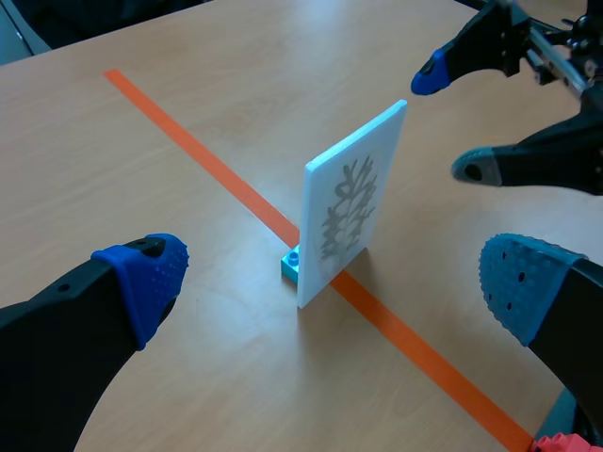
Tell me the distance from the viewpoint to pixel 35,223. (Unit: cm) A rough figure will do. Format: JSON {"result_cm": 33}
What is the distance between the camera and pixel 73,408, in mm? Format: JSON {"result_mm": 74}
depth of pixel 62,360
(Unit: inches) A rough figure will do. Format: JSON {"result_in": 3}
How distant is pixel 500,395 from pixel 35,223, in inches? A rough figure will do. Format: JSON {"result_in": 16}
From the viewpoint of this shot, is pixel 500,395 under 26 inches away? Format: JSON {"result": true}
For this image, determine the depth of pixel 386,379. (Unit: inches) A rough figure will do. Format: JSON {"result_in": 11}
